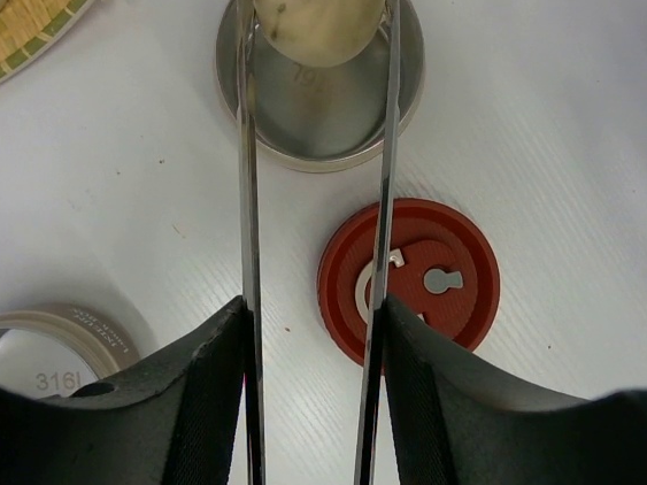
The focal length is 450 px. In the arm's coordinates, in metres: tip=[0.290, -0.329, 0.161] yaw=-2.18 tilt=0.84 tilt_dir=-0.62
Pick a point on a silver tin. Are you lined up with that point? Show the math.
Silver tin: at (22, 355)
Spot straight below the gripper: (310, 265)
Offset right in the image ≈ -0.190 m
Offset up in the image ≈ -0.058 m
Image right, in the arm's axes = (cos(yaw), sin(yaw)) = (cos(-2.18), sin(-2.18)) = (-0.572, -0.820)
Image up, in the arm's axes = (-sin(yaw), cos(yaw)) = (0.820, -0.572)
Move = offset right * image right + offset up * image up = -0.190 * (-0.572, -0.820) + (-0.058) * (0.820, -0.572) = (0.061, 0.189) m
New position = tip + move = (0.290, -0.329) + (0.061, 0.189) = (0.351, -0.140) m
Length of the move = sqrt(0.061^2 + 0.189^2) = 0.199 m
Lined up (within 0.02 m)? 0.199 >= 0.02, so no
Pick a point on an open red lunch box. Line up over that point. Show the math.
Open red lunch box: at (462, 253)
Spot straight below the gripper: (310, 265)
Offset right in the image ≈ 0.096 m
Offset up in the image ≈ 0.008 m
Image right, in the arm's axes = (cos(yaw), sin(yaw)) = (cos(-2.18), sin(-2.18)) = (-0.572, -0.820)
Image up, in the arm's axes = (-sin(yaw), cos(yaw)) = (0.820, -0.572)
Move = offset right * image right + offset up * image up = 0.096 * (-0.572, -0.820) + 0.008 * (0.820, -0.572) = (-0.048, -0.083) m
New position = tip + move = (0.290, -0.329) + (-0.048, -0.083) = (0.242, -0.412) m
Length of the move = sqrt((-0.048)^2 + (-0.083)^2) = 0.096 m
Lined up before the move (within 0.02 m)? 0.096 >= 0.02, so no
